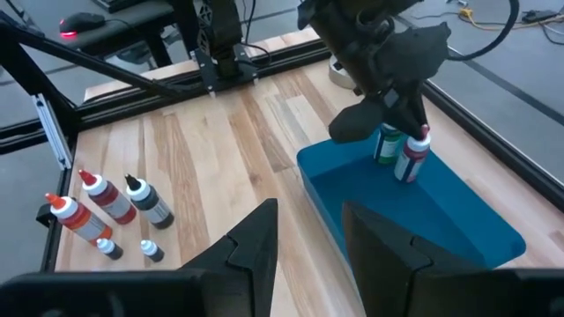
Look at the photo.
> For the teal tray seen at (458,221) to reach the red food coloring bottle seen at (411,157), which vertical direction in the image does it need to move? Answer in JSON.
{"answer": "up"}
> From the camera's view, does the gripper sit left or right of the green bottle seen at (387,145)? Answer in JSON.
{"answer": "left"}
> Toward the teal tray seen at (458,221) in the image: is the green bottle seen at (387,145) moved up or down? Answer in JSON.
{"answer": "down"}
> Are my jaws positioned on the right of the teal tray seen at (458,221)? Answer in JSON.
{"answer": false}
